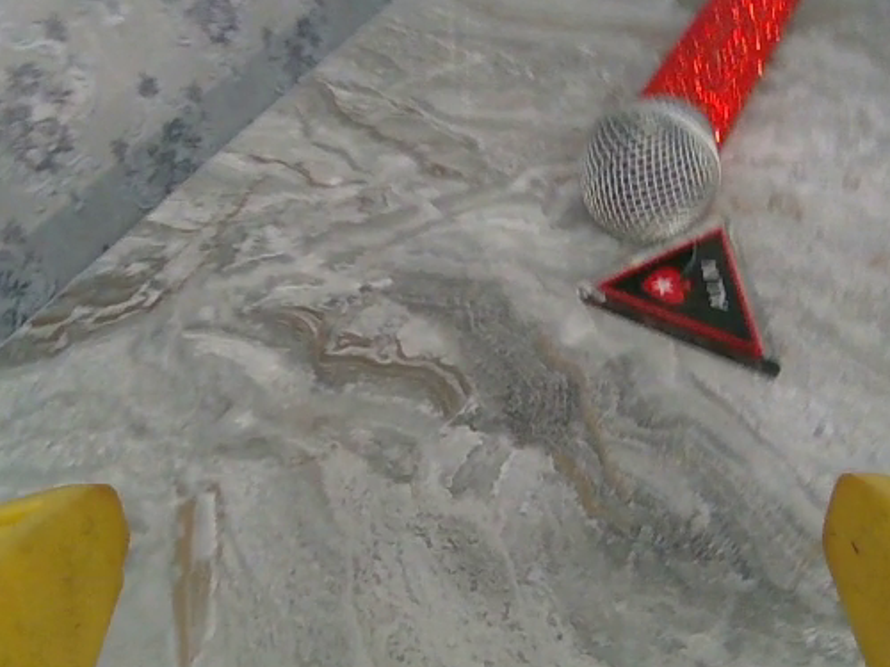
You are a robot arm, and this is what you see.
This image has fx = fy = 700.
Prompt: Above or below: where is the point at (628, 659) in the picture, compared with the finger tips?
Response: The point at (628, 659) appears below the finger tips in the picture.

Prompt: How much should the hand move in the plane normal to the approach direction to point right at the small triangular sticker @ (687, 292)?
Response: The gripper should go 7.7 cm right and 4.4 cm down.

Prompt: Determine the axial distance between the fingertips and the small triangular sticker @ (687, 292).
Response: Roughly 14.1 cm ahead of the tips.

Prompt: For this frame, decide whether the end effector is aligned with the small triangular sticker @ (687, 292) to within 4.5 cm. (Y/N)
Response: N

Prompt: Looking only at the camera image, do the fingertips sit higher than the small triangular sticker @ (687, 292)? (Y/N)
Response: N.

